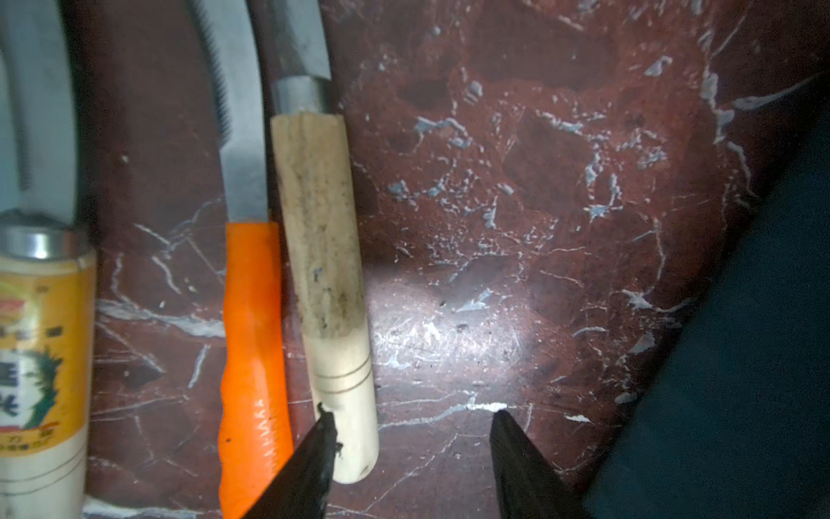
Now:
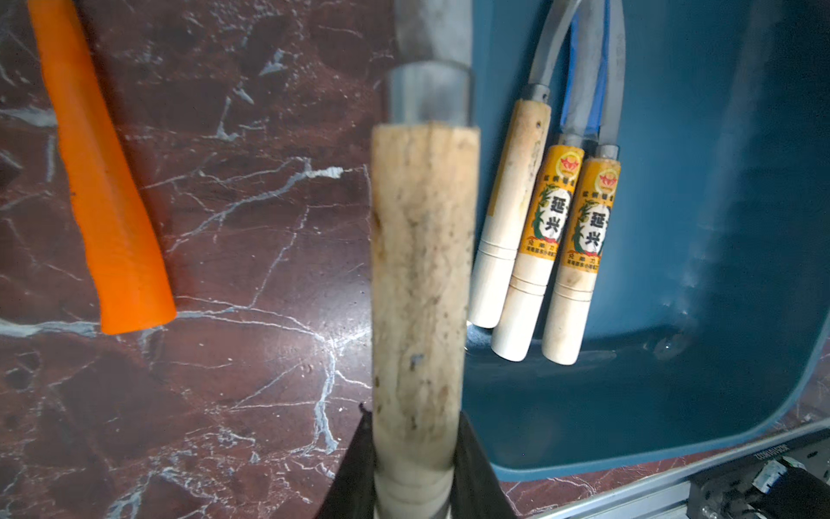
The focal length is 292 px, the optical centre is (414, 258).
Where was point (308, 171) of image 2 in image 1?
[470, 404]
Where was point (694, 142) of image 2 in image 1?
out of view
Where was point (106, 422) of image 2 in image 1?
out of view
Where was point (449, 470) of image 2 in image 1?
moved
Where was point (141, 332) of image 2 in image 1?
out of view
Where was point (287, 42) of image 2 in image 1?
[500, 282]
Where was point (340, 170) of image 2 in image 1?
[503, 406]
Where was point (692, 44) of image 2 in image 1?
out of view
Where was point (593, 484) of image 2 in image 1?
out of view
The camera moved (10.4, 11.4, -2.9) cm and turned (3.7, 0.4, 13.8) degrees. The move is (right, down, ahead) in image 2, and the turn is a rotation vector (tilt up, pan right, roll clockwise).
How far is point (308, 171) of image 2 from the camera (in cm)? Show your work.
In image 1: (470, 404)
Lens distortion: small, but non-square pixels can throw off triangulation
Estimated depth ≈ 16.7 cm
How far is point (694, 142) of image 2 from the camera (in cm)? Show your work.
In image 1: out of view, so can't triangulate
Estimated depth ≈ 21.1 cm
